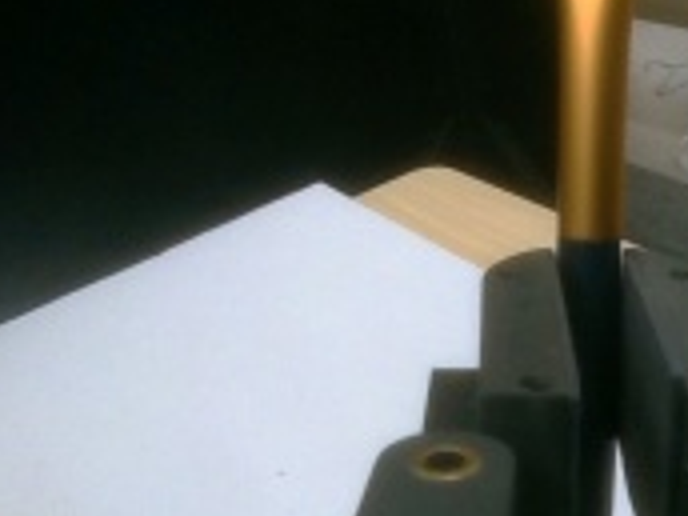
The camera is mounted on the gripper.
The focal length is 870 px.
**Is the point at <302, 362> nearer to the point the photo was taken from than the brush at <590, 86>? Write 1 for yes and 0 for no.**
0

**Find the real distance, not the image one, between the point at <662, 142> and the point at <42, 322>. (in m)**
2.011 meters.

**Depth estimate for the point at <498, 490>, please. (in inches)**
2.6 inches.

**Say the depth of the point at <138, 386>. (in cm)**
47.4 centimeters.

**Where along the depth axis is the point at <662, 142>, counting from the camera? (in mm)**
2241 millimeters.

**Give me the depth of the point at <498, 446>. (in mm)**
72 millimeters.

